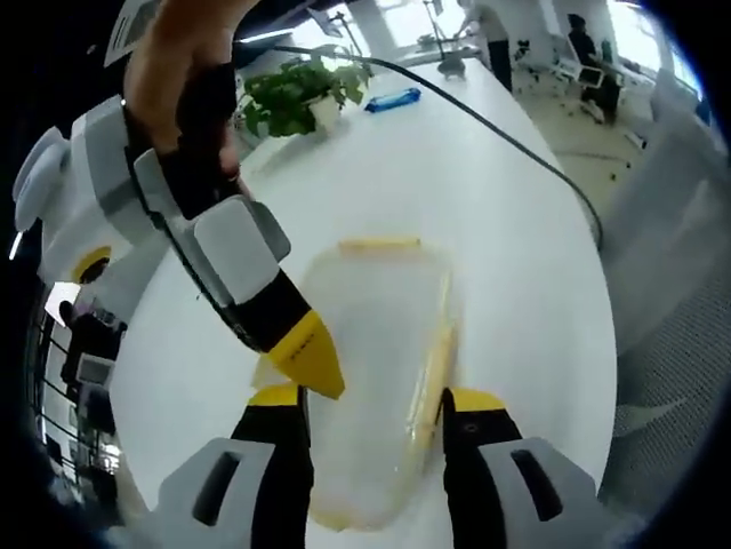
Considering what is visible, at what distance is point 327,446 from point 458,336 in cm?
14.4

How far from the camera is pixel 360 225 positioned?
0.310 meters

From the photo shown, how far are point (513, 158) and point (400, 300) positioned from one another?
0.906 ft

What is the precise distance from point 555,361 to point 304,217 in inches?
15.02

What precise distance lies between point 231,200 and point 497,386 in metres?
0.192

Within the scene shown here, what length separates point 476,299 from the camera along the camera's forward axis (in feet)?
0.644

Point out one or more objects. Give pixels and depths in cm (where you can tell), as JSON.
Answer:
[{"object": "clear plastic food container", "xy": [371, 342]}, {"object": "potted plant", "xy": [306, 93], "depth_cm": 49.7}, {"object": "white table", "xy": [513, 275], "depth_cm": 19.4}, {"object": "black cable", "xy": [515, 145]}]

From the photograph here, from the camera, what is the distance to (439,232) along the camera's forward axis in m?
0.255

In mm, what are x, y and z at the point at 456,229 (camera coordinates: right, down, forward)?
(90, -49, 249)

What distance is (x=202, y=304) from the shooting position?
359 millimetres

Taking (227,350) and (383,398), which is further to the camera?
(227,350)

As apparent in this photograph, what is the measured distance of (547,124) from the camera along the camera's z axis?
1.574m

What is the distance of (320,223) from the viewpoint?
347 mm

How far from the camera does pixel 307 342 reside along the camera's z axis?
0.085 meters

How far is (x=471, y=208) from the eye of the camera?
259 mm

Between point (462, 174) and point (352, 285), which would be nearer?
point (352, 285)

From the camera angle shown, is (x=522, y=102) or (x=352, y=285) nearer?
(x=352, y=285)

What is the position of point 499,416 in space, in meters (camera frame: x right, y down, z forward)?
(0.044, 0.049, 0.064)
